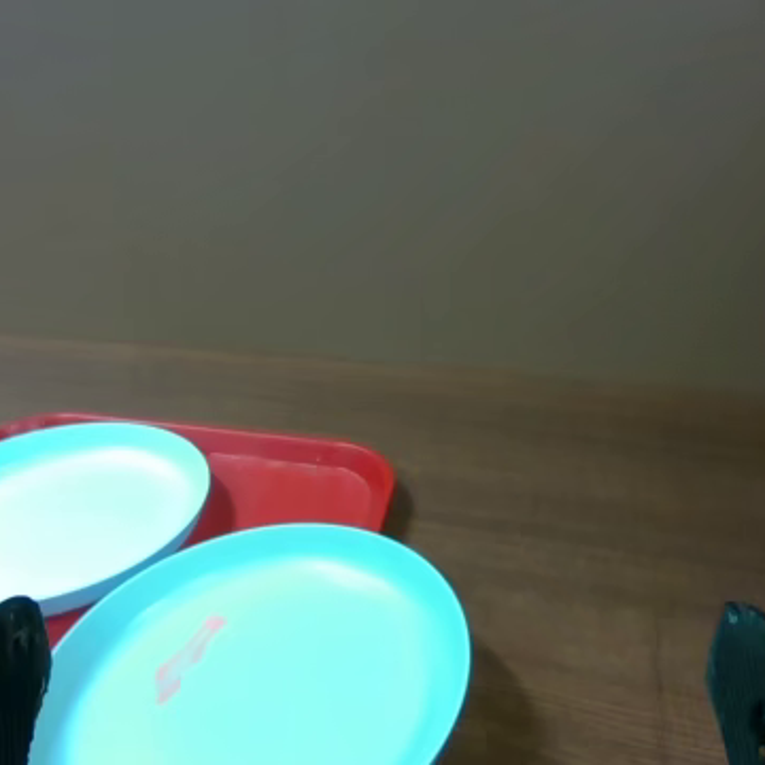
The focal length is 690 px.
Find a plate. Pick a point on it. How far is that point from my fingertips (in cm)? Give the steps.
Where the fingertips would meet: pixel (376, 633), depth ~ 9.5 cm
Plate: pixel (273, 655), depth ~ 31.6 cm
Forward = object depth - fingertip depth = 31.6 - 9.5 = 22.1 cm
Right of the fingertips ~ -4.8 cm
Down from the fingertips ~ 9.2 cm
Total distance = sqrt(forward**2 + right**2 + down**2) = sqrt(22.1**2 + (-4.8)**2 + 9.2**2) = 24.4 cm
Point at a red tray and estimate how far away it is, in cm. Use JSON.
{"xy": [287, 479], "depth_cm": 46.2}
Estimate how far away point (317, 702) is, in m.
0.292
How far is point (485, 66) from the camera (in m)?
0.526
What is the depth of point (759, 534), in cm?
41.2
